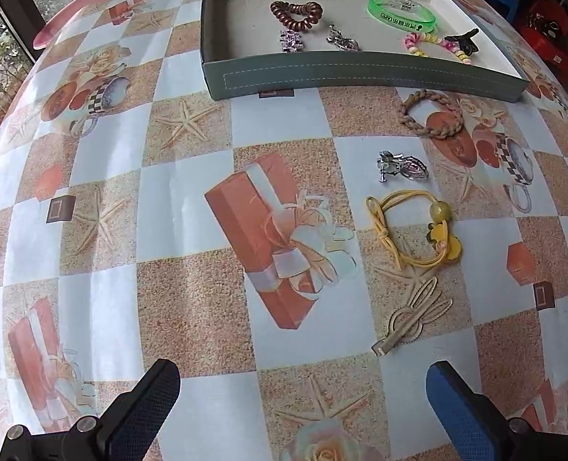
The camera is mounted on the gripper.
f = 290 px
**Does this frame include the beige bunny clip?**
yes

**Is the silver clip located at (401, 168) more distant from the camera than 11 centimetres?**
yes

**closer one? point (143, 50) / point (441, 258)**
point (441, 258)

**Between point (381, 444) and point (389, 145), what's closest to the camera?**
point (381, 444)

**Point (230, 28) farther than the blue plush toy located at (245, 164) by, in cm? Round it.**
not in the image

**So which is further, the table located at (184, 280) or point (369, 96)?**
point (369, 96)

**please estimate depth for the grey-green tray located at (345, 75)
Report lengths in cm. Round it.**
19 centimetres

